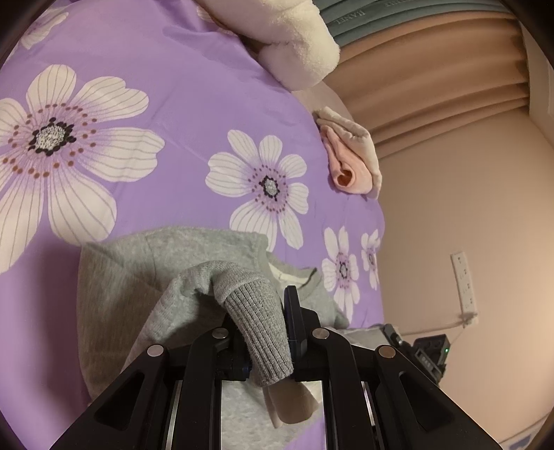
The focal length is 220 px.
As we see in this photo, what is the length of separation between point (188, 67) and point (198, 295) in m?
0.360

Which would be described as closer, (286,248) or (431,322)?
(286,248)

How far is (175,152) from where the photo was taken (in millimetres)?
228

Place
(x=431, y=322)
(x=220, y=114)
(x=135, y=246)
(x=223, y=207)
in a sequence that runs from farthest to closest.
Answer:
(x=431, y=322)
(x=220, y=114)
(x=223, y=207)
(x=135, y=246)

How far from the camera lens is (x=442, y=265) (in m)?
0.937

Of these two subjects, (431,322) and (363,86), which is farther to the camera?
(363,86)

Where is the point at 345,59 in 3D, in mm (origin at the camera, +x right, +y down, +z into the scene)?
(372, -908, 884)

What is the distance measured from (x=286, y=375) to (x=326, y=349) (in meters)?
0.018

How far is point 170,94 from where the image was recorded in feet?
0.783

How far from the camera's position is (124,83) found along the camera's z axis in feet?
0.587

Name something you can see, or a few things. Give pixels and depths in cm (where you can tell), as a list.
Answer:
- socket (463, 277)
- neckline (295, 277): 33.2 cm
- purple bedspread (193, 102): 27.3 cm
- small grey sweatshirt (179, 256): 18.5 cm

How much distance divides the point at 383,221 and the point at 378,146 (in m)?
0.817

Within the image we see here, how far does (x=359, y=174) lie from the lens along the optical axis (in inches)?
21.10

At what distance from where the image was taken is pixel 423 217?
1128mm

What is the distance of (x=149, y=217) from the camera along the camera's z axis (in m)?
0.181

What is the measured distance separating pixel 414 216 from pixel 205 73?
1.338m

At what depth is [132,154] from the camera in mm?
179

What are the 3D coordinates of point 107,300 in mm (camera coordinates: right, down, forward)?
(-122, 52, 113)
